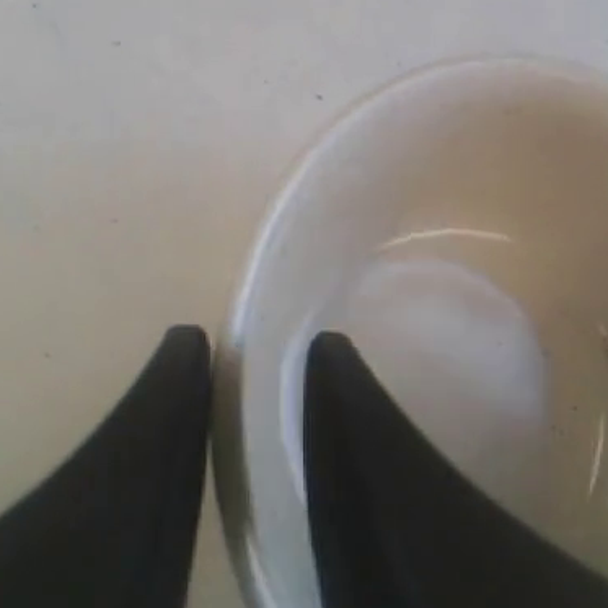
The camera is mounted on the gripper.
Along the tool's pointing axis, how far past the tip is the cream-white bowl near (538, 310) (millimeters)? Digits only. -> 50
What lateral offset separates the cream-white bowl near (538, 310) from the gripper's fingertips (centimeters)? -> 5.7 right
